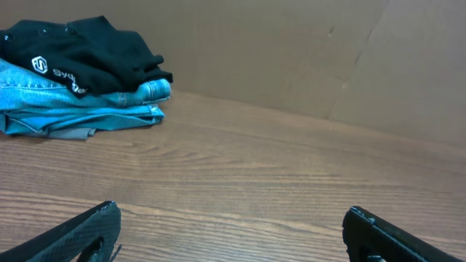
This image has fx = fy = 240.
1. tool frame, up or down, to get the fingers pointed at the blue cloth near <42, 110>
Down
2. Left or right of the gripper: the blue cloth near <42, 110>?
left
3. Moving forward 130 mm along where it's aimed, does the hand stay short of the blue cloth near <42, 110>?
Yes
